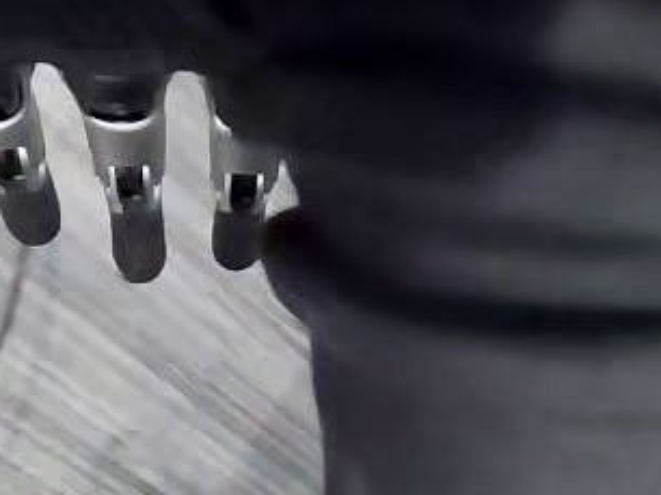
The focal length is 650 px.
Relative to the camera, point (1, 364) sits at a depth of 21.3 inches.
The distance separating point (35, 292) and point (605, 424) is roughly 23.5 inches.
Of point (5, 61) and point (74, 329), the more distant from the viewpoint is point (74, 329).
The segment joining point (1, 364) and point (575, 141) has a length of 23.4 inches.
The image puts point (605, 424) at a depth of 2.4 inches.
